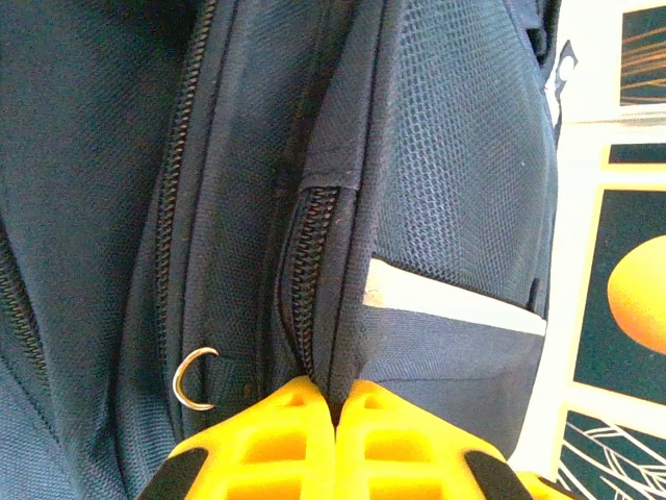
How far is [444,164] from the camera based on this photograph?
115mm

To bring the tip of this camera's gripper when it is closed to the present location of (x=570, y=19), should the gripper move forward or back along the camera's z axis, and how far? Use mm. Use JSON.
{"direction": "forward", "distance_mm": 385}

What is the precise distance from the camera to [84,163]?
102mm

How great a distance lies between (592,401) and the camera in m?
0.599

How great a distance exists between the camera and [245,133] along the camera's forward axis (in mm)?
96

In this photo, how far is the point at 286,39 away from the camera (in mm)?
97

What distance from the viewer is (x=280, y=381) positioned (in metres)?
0.097

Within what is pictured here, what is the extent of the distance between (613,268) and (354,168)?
69.0 cm

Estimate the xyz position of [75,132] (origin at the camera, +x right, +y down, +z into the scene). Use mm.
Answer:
(-63, -29, 100)

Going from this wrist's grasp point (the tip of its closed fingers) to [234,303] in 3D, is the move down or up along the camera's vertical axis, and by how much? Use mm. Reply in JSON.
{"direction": "up", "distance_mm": 22}

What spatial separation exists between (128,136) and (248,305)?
53 mm

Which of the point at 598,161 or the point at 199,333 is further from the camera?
the point at 598,161

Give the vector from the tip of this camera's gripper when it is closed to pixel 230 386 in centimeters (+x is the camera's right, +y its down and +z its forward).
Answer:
(-2.7, 0.0, 1.0)

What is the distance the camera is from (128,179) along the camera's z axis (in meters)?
0.107

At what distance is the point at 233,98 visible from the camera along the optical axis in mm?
93

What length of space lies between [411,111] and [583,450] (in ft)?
2.236

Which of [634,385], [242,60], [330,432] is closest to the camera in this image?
[330,432]

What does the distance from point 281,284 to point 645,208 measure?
0.723 metres

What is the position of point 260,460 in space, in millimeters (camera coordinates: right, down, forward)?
(-12, 36, 72)

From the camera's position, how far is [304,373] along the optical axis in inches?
3.69

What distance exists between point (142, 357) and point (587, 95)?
72.0 centimetres

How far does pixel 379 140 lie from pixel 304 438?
59 mm

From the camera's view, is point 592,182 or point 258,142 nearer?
point 258,142

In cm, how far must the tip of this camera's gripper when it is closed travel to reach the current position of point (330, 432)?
2.5

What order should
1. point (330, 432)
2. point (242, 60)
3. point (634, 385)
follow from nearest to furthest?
point (330, 432) → point (242, 60) → point (634, 385)

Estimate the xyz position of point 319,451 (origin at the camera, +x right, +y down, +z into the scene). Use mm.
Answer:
(-2, 31, 63)
